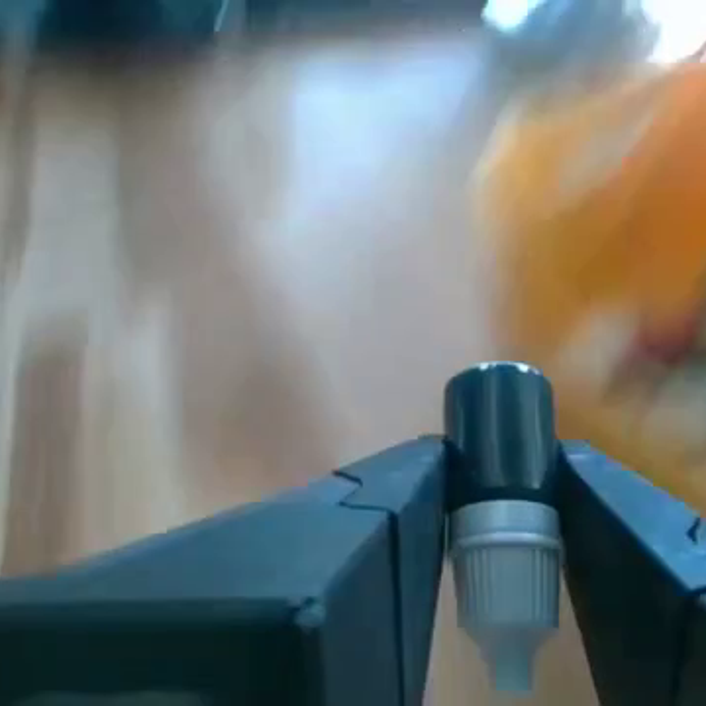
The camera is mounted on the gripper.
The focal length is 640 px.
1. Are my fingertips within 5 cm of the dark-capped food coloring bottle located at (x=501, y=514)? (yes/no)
Yes.
